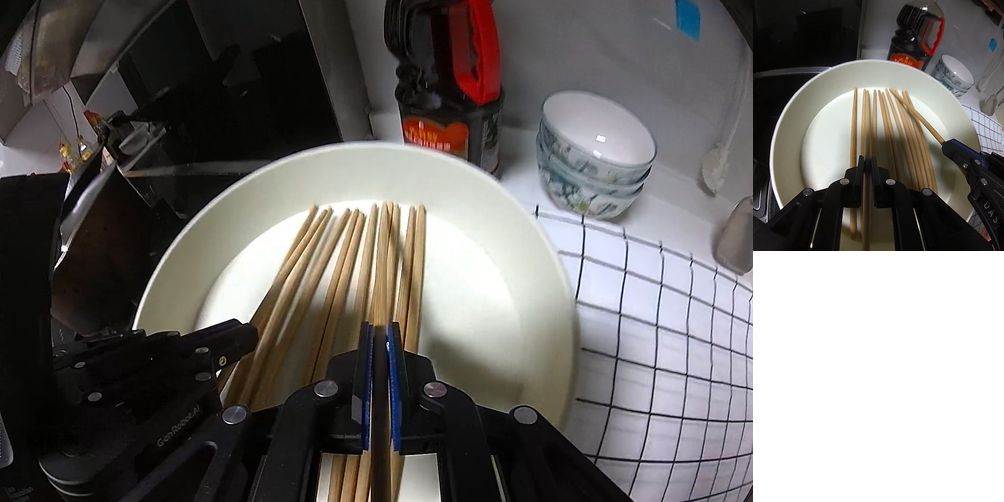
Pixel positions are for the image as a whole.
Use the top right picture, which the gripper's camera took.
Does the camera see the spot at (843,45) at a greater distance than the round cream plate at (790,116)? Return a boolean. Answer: True
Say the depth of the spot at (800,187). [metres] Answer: 0.108 m.
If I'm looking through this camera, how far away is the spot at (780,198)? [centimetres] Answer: 6.3 cm.
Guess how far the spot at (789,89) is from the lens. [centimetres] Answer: 21.6 cm.
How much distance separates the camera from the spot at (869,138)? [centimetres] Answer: 16.5 cm.
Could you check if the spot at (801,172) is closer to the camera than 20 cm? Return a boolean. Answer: True
